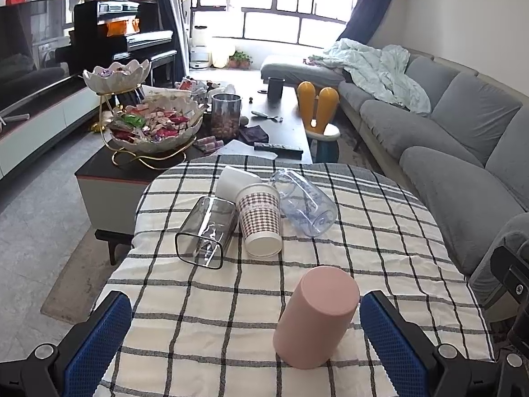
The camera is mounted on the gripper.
How wide is the paper cup at (260, 222), so I know how far to open the claw? Answer in centimetres. Digits only. 5.3
Is the pink cup at (320, 310) or the white cup at (232, 179) the nearer one? pink cup
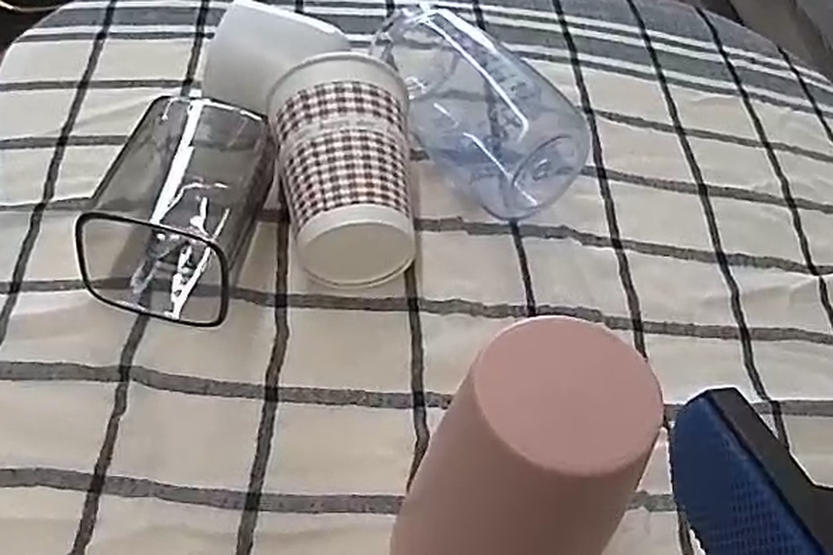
Is the white cup at (258, 38) or the pink cup at (533, 464) the nearer one? pink cup
